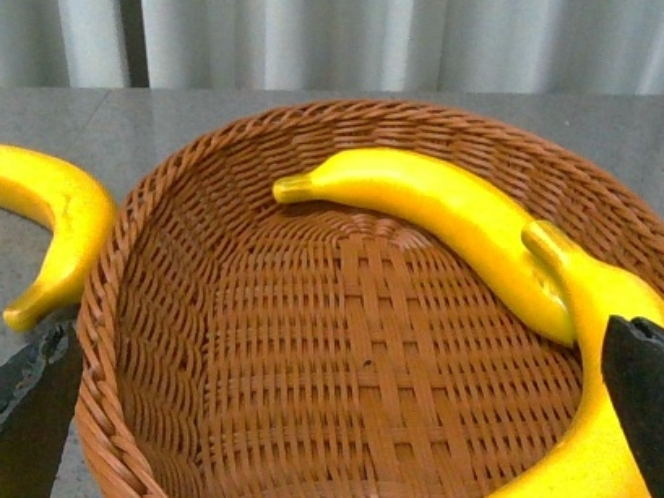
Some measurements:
Prompt: would 8 inches of forward travel leave the gripper short of the woven basket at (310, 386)
True or false?
Response: False.

Prompt: how far left-right is the yellow banana at (33, 184) relative to the hand
Measure in inches.
Response: Left: 6.0 inches.

Prompt: Along the approach vector, what's the offset from the TCP to the yellow banana at (33, 184) in inches?
Response: 10.2 inches.

Prompt: Hey, is the hand aimed at the woven basket to within about 2 inches? True or false?
Response: False.

